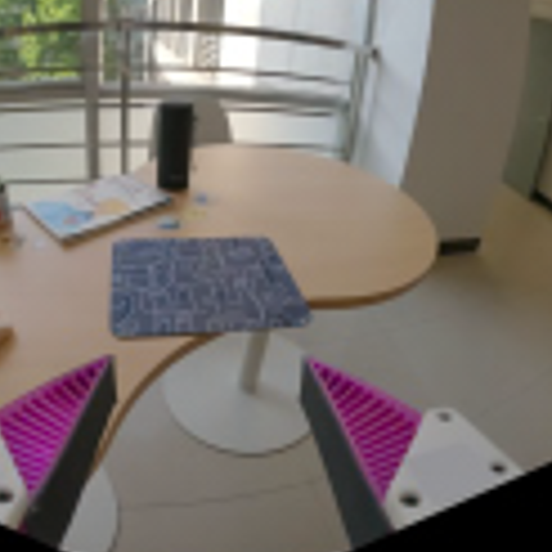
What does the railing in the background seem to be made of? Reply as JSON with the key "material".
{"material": "metal"}

From the camera's point of view, is point [181, 244] or the spot @ [177, 145] farther away?
spot @ [177, 145]

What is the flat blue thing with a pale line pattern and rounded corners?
A patterned mat

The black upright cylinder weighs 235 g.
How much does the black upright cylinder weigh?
235 g

How far away does the booklet @ [92, 208] sit from the point where this was shot? Use centimeters. Just the number.
75.1

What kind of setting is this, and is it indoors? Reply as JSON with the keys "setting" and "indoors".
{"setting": "a tiled area beside a railing and windows", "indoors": true}

